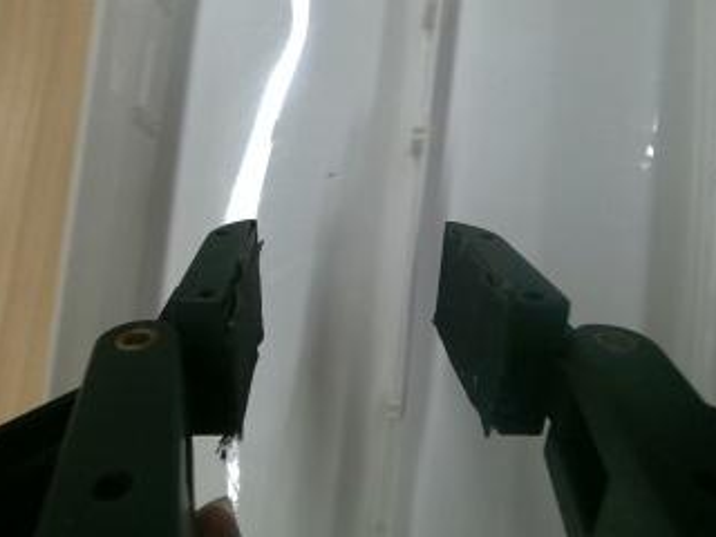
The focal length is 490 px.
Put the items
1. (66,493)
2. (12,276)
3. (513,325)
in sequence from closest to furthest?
(66,493), (513,325), (12,276)

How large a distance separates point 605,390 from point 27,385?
0.290 meters

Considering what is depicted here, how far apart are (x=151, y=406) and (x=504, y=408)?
2.25 inches

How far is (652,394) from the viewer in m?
0.067

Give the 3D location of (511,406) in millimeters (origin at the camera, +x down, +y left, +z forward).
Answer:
(23, -26, 84)

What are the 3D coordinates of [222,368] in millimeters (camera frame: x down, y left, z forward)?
(17, 23, 79)

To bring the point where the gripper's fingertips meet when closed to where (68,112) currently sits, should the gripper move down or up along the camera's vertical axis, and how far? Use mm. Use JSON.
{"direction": "up", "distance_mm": 84}

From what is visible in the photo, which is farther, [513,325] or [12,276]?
[12,276]

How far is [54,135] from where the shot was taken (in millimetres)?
263

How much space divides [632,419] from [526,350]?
0.021 meters

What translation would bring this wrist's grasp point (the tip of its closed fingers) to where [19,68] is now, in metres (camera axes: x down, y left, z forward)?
(-0.112, 0.194, 0.158)

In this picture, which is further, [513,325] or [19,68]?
[19,68]

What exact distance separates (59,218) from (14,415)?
11.2 cm

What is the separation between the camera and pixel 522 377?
0.270 ft

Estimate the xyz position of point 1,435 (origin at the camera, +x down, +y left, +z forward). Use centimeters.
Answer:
(2.3, 4.9, 6.2)

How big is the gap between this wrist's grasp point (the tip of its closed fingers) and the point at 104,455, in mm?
66

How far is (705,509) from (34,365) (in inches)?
11.71

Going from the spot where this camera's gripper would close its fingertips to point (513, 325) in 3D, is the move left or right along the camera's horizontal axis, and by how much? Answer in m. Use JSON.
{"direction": "right", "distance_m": 0.029}

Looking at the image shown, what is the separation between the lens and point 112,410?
0.059 metres

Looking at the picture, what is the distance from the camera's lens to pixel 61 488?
0.048 metres

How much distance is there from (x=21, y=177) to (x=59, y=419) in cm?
25.7

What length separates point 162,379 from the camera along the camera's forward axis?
0.214ft

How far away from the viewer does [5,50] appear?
0.877 ft

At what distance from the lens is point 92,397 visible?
0.200ft

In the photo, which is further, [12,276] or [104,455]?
[12,276]

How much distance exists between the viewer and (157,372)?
6.7 centimetres

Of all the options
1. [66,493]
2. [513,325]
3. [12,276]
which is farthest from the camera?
[12,276]
